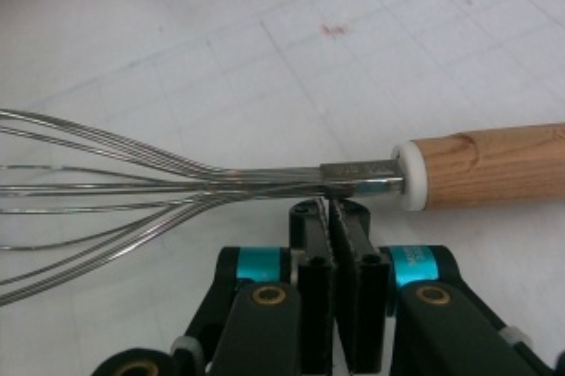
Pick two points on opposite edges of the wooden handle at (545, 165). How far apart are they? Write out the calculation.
Physical size ≈ 1.8 cm
Endpoints: (542, 127), (548, 197)
Size in the image = √((548 - 542)² + (197 - 127)²) = 70 px
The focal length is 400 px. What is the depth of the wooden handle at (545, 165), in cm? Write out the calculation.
Depth = focal length · physical size / size in the image = 400 · 1.8 / 70 = 10.3 cm
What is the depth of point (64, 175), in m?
0.141
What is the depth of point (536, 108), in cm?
12.7
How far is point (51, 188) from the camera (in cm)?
13.7
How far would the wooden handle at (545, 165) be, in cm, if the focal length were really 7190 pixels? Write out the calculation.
Depth = focal length · physical size / size in the image = 7190 · 1.8 / 70 = 184.9 cm
